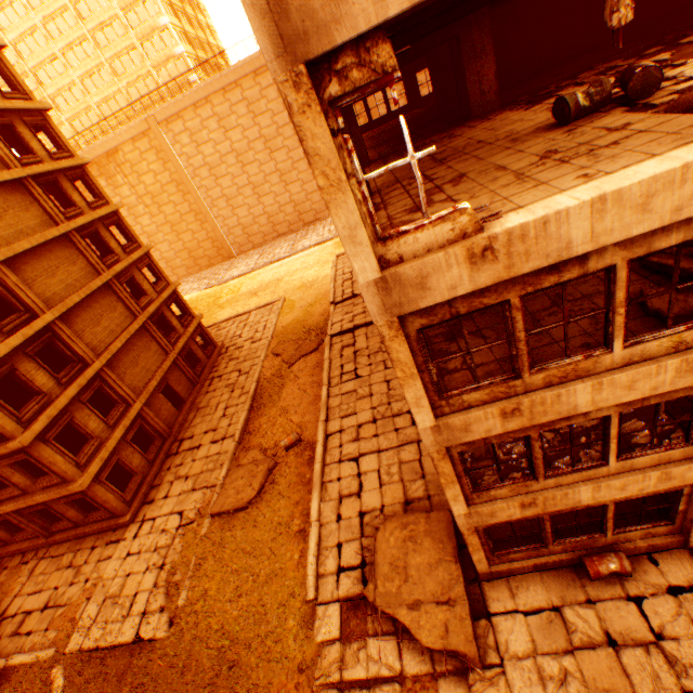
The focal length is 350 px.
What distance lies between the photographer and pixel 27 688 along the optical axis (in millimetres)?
12531

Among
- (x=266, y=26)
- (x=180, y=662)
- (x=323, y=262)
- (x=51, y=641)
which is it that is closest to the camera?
(x=266, y=26)

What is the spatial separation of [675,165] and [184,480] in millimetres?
20957

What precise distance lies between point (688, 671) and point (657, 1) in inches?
874

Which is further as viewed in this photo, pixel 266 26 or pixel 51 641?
pixel 51 641

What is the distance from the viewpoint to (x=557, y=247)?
14.2 feet

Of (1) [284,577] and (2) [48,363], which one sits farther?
(2) [48,363]

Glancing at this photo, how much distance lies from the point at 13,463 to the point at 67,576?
19.2 ft

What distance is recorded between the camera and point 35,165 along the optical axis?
61.6 feet

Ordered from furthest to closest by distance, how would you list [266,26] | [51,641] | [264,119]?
[264,119]
[51,641]
[266,26]

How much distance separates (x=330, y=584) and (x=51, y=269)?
1981 cm

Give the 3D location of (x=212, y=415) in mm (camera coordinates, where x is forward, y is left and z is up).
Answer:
(22156, 8551, -4397)

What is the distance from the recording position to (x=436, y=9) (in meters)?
6.09

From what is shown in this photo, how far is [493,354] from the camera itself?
7.00 meters

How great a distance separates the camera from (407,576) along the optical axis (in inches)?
387

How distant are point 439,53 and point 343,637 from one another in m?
21.7

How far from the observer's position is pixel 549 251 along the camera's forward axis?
4.37 metres

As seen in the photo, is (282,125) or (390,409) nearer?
(390,409)

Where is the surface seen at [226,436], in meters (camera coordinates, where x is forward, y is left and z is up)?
(19.80, 6.84, -5.17)

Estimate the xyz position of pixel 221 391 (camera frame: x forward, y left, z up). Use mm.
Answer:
(23984, 8657, -3110)

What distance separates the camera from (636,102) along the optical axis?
672 centimetres

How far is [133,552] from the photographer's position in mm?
15711

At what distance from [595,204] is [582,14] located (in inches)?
664
